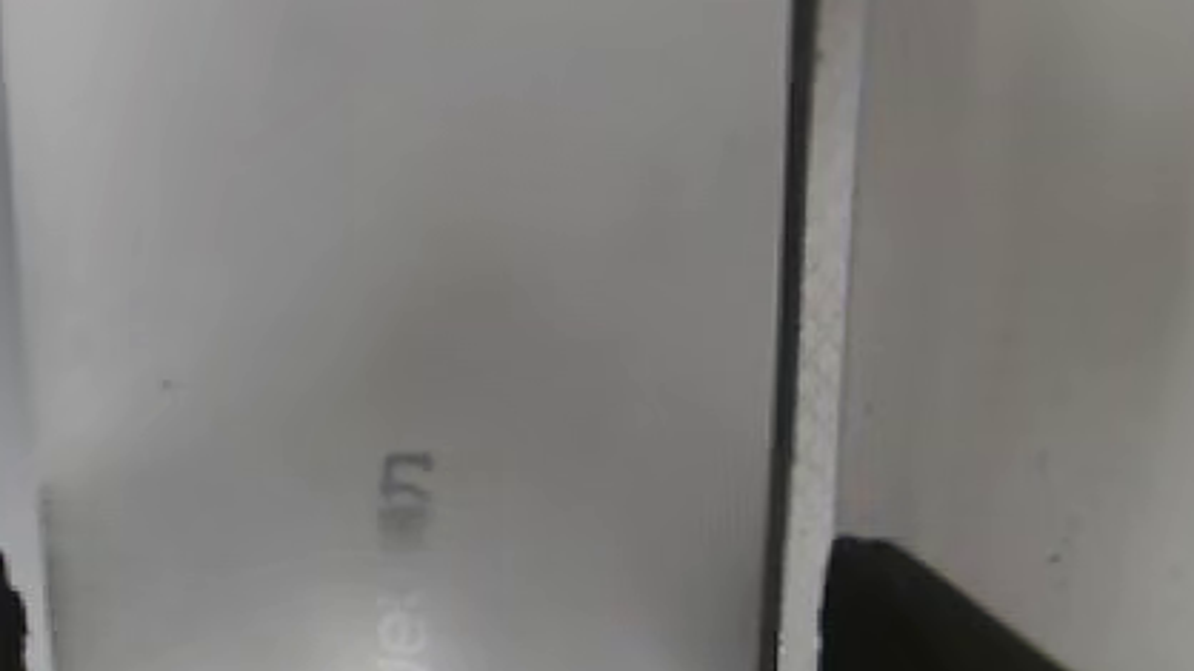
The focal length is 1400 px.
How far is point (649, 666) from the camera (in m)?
0.121
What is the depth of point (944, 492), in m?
0.158
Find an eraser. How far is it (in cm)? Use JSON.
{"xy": [395, 286], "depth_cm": 11.1}
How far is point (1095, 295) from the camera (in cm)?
15.2
